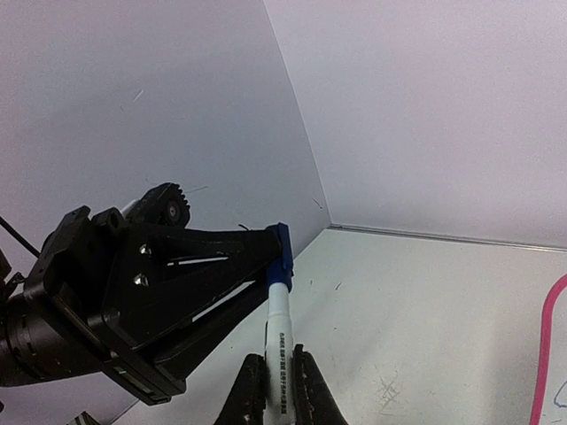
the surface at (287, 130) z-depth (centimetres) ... 72.4
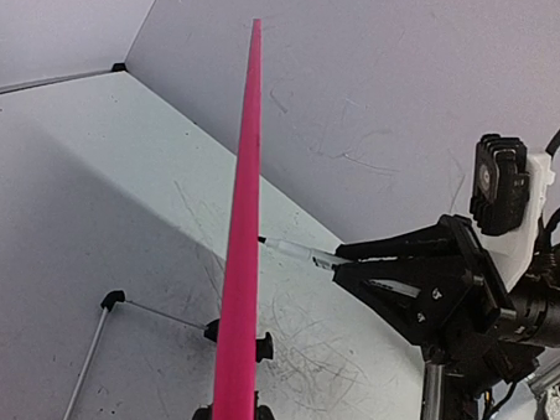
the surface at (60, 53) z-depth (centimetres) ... 57.2
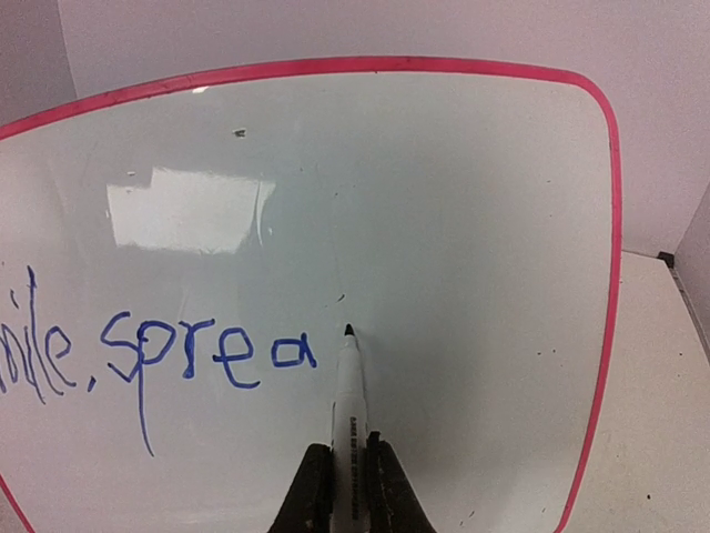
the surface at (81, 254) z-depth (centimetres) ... 12.5
